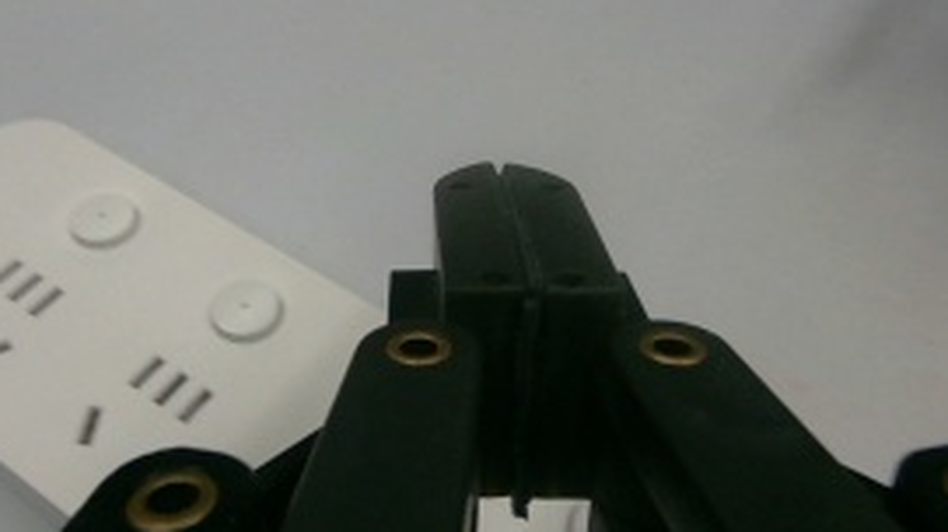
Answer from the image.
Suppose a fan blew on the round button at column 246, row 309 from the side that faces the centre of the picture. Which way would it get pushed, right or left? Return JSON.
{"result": "left"}
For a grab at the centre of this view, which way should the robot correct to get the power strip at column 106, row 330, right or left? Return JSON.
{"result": "left"}
